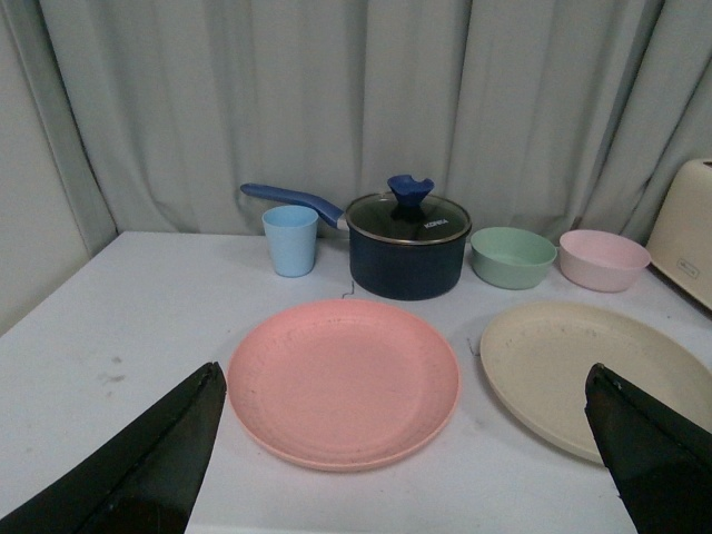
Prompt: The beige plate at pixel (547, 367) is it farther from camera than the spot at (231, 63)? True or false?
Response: False.

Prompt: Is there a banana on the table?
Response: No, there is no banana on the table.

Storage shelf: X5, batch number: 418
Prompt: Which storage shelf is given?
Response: Shelf X5

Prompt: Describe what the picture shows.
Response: A white table in front of a grey curtain holds two plates, two small bowls, a cup, a lidded saucepan and part of a toaster, with dark gripper fingers at the lower edges.

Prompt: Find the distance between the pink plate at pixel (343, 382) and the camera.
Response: Roughly 453 mm.

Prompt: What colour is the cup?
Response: The cup is light blue.

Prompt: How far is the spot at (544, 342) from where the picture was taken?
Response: 508 mm.

